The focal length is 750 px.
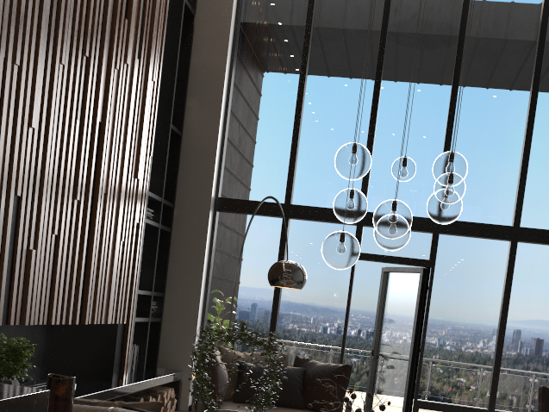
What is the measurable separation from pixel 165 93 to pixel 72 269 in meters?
3.24

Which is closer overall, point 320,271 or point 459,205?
point 459,205

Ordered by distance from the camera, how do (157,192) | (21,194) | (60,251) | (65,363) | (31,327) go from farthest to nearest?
(157,192) > (65,363) > (31,327) > (60,251) > (21,194)

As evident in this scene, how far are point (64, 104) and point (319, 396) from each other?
327cm

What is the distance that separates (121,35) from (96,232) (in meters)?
1.61

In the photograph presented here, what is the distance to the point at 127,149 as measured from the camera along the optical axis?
6.78 metres

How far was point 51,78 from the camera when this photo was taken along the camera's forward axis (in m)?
5.37

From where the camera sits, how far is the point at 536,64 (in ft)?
28.4

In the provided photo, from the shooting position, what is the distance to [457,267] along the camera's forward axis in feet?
28.1

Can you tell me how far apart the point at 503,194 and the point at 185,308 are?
381 centimetres

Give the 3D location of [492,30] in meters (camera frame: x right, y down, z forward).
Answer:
(2.42, -1.90, 8.89)

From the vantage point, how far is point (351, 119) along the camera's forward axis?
8984mm

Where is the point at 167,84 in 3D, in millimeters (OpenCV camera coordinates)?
(-1156, -1277, 8579)

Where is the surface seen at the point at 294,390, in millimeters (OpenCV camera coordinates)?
(183, 1686, 6783)

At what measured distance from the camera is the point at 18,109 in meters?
4.91

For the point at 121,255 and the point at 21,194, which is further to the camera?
the point at 121,255

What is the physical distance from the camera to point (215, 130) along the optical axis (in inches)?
352

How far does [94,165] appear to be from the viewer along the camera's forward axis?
609cm

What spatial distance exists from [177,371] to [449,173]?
4916mm

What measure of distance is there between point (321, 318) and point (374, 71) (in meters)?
2.87

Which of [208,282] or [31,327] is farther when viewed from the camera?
[208,282]

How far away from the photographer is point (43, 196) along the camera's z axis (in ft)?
17.3

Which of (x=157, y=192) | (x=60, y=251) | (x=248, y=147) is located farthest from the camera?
(x=248, y=147)
